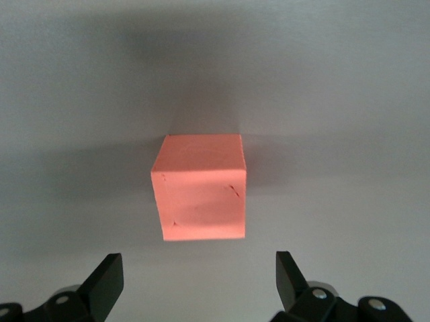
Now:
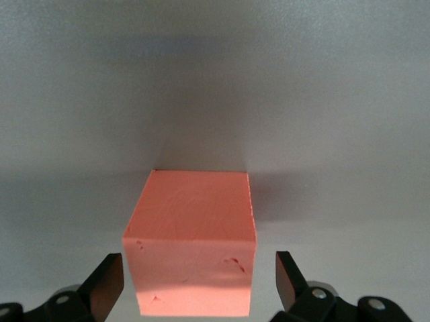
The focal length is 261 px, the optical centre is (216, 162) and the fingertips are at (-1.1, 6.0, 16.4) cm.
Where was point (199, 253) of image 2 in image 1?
[205, 182]
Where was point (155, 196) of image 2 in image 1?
[171, 149]
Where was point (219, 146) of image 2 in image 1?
[217, 114]
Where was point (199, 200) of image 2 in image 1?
[204, 151]
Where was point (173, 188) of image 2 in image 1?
[184, 145]
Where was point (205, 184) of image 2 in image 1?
[207, 142]
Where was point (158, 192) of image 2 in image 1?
[173, 147]
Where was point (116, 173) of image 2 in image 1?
[138, 139]
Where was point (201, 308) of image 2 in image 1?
[209, 230]
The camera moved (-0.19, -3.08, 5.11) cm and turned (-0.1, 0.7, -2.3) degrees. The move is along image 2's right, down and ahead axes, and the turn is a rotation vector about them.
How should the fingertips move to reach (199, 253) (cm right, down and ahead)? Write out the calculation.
Match in image 1: (205, 182)
Lens distortion: small
Corrected for the turn = (205, 182) rotated by (0.1, -0.7, 2.3) degrees = (201, 181)
Disparity in y = 181 - 253 = -72 px
Pixels from centre = 181 - 162 = 19 px
Depth = (focal length · move down - pixels from centre · move ahead) / disparity = (261 · (-3.08) - 19 · 5.11) / (-72) = (-803.88 - 97.09) / (-72) = -900.97 / (-72) = 12.5 cm
Right of the camera = (x - centre x) · depth / focal length = (199 - 216) · 12.5 / 261 = -0.8 cm
Down from the camera = (y - centre y) · depth / focal length = (253 - 162) · 12.5 / 261 = 4.4 cm
Offset = (right, down, depth) - fingertips = (-0.8, 4.4, 12.5) - (-1.1, 6.0, 16.4) = (0.3, -1.6, -3.9) cm
Between the fingers? no
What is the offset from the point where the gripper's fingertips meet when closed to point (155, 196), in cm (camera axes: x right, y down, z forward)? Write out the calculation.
Match in image 1: (171, 149)
Lens distortion: small
Corrected for the turn = (171, 149) rotated by (0.1, -0.7, 2.3) degrees = (168, 147)
Disparity in y = 147 - 196 = -49 px
Pixels from centre = 147 - 162 = -15 px
Depth = (focal length · move down - pixels from centre · move ahead) / disparity = (261 · (-3.08) - (-15) · 5.11) / (-49) = (-803.88 - (-76.65)) / (-49) = -727.23 / (-49) = 14.8 cm
Right of the camera = (x - centre x) · depth / focal length = (155 - 216) · 14.8 / 261 = -3.5 cm
Down from the camera = (y - centre y) · depth / focal length = (196 - 162) · 14.8 / 261 = 1.9 cm
Offset = (right, down, depth) - fingertips = (-3.5, 1.9, 14.8) - (-1.1, 6.0, 16.4) = (-2.4, -4.1, -1.6) cm
Between the fingers? no
